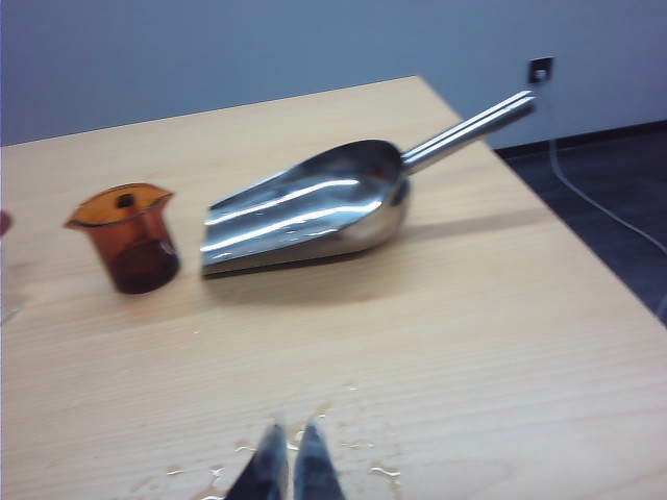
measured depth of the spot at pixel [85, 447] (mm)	242
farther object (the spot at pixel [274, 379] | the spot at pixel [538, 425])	spot at pixel [274, 379]
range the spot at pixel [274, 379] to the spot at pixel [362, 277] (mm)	97
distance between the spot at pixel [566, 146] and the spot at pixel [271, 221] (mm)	1968
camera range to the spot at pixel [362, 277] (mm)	326
